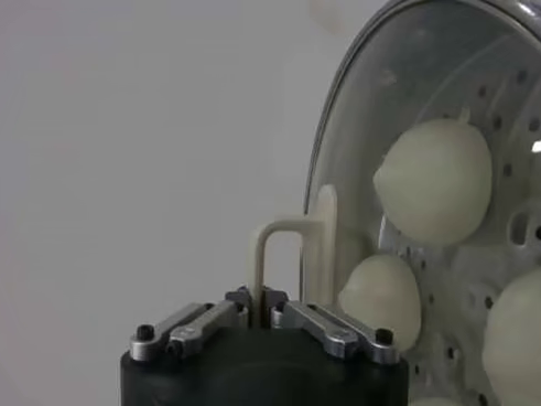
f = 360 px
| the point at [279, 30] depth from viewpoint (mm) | 532 |
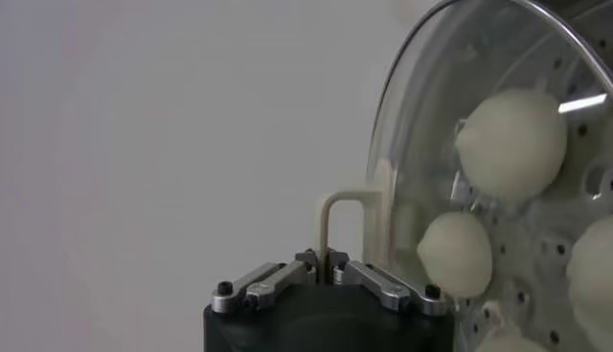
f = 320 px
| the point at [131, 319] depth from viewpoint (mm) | 508 |
